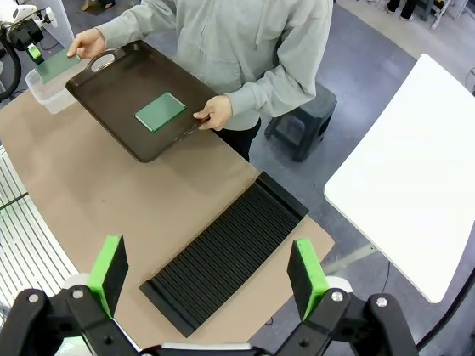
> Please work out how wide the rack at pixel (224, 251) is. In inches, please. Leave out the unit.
6.9
